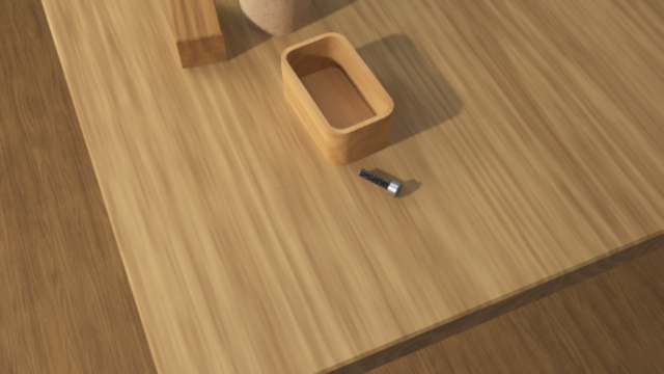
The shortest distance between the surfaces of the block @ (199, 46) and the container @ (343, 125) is 5.2 cm.
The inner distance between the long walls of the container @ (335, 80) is 4.4 cm.
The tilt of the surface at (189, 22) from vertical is 90°.
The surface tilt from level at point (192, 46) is 90°.
